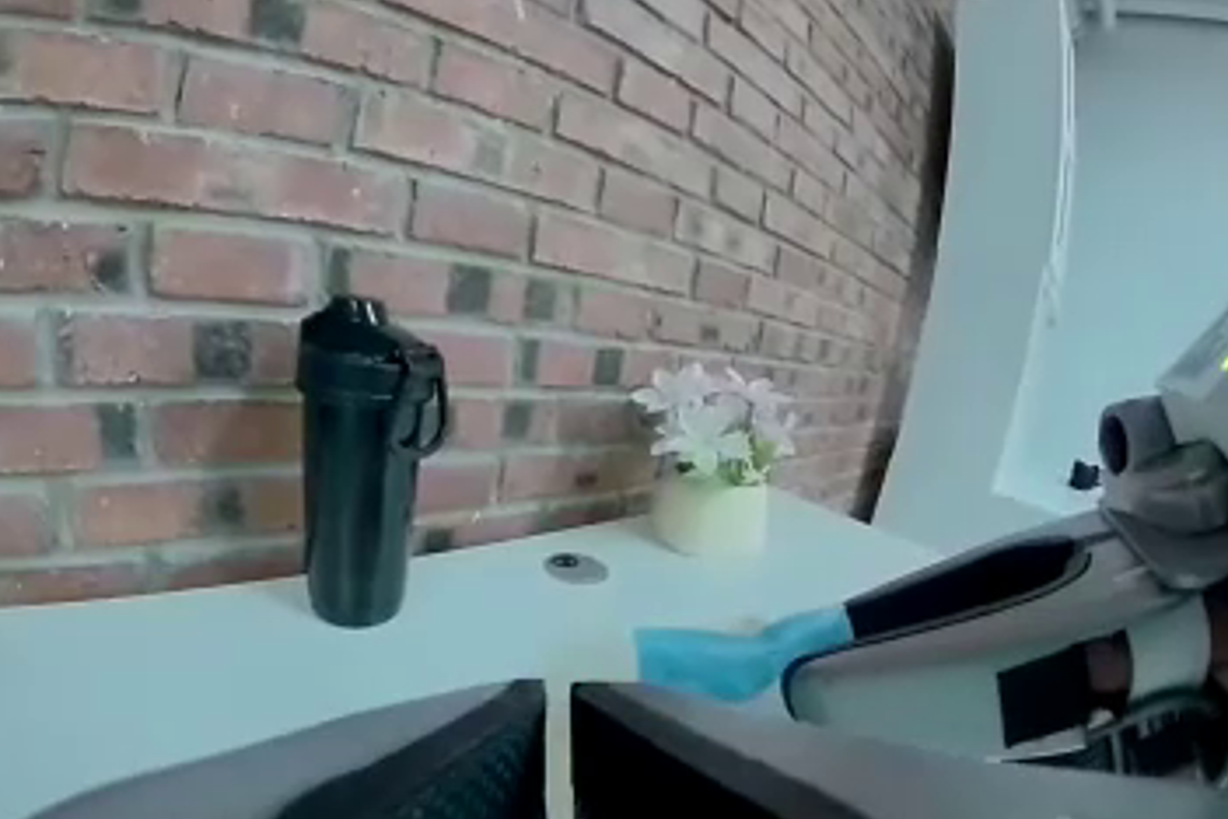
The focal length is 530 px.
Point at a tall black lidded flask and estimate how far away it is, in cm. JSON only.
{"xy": [358, 463], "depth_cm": 29.8}
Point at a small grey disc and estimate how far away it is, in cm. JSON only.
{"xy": [575, 568], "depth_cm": 46.1}
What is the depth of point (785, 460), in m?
0.873
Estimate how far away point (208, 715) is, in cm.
23.3
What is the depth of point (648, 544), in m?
0.532
